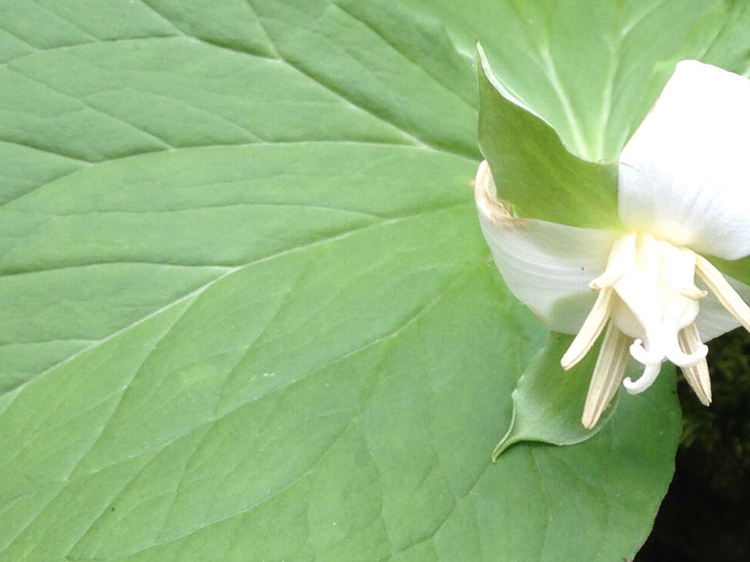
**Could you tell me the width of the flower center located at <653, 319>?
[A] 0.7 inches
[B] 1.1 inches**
[A]

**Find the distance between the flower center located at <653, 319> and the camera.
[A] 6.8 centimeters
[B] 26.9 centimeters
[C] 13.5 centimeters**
[C]

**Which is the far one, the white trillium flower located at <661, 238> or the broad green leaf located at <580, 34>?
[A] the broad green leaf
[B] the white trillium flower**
[A]

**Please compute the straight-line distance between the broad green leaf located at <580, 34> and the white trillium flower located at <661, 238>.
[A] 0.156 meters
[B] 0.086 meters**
[B]

